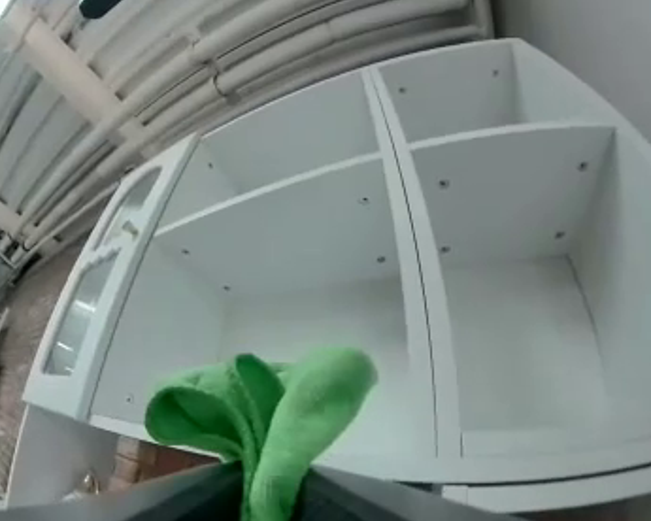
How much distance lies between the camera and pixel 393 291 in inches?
20.13

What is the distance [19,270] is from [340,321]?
402.3 centimetres

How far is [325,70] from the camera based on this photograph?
1.127 metres

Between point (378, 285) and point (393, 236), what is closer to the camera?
point (393, 236)

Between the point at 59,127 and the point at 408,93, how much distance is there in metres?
2.300

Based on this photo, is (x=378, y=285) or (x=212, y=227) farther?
(x=378, y=285)

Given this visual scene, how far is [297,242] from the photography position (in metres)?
0.468

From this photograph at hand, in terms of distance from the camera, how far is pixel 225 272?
53.7 centimetres

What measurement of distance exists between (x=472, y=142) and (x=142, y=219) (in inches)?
20.66

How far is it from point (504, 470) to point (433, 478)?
45 millimetres

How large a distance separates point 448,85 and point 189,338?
0.707 meters

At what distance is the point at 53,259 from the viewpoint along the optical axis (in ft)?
6.228

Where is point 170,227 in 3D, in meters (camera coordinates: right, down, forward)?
(-0.255, -0.064, 0.440)

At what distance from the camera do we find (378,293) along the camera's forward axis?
520 mm

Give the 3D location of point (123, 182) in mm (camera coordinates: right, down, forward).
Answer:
(-563, -252, 703)

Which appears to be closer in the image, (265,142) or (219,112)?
(265,142)

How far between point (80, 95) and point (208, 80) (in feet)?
2.662

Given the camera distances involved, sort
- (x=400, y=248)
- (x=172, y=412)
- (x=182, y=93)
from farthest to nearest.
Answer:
(x=182, y=93)
(x=400, y=248)
(x=172, y=412)

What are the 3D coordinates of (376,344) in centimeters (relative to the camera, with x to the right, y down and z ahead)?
(8.7, 13.6, 46.3)

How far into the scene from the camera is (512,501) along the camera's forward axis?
0.122 m

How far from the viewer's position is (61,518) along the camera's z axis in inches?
1.12

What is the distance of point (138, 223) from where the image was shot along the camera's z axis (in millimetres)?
464

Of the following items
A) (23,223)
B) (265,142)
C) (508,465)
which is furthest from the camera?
(23,223)
